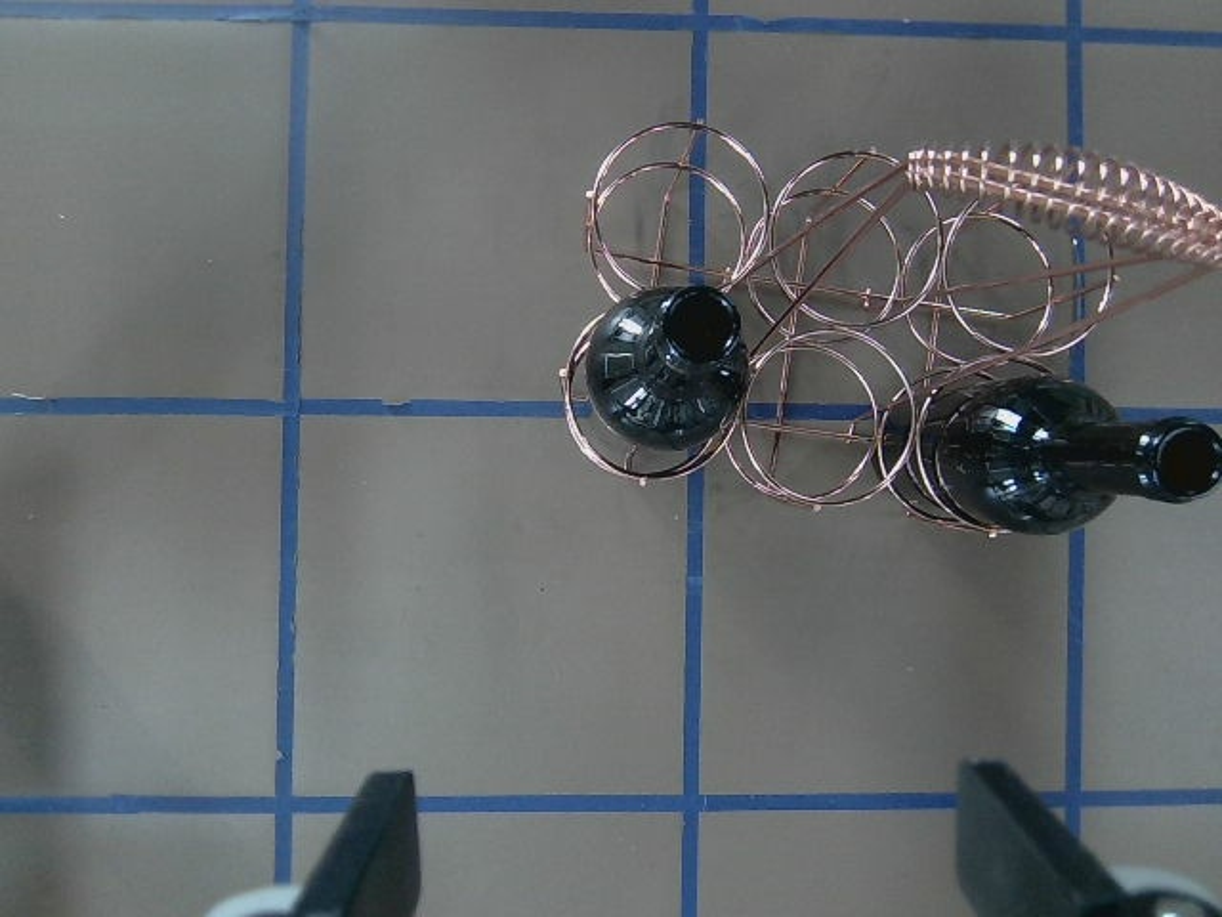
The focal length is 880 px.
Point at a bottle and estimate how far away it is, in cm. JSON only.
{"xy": [669, 352], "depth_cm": 28.6}
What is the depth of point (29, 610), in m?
0.522
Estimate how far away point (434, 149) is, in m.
0.533
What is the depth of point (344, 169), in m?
0.531
